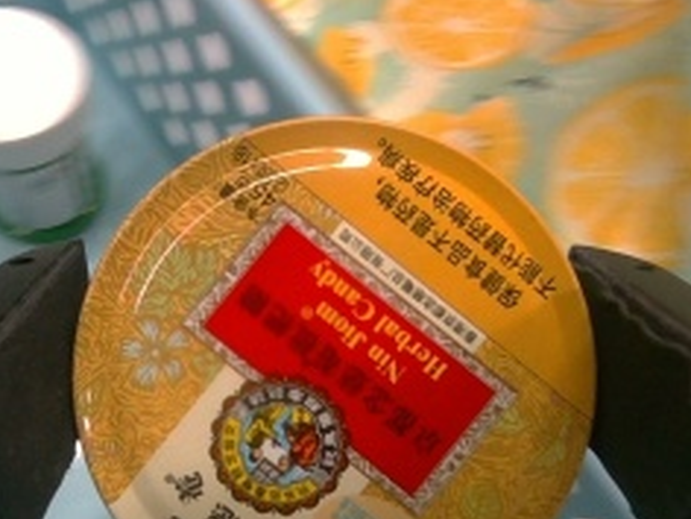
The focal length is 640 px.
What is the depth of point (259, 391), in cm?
7.5
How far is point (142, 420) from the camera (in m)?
0.075
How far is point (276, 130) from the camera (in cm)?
7.6
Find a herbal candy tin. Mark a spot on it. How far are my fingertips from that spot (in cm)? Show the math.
Where the fingertips would meet: pixel (309, 315), depth ≈ 10.8 cm
Herbal candy tin: pixel (335, 376), depth ≈ 7.5 cm
Forward = object depth − fingertip depth = 7.5 − 10.8 = -3.3 cm
Right of the fingertips ≈ 0.2 cm
Down from the fingertips ≈ 0.9 cm
Distance = √(forward² + right² + down²) = √((-3.3)² + 0.2² + 0.9²) = 3.4 cm
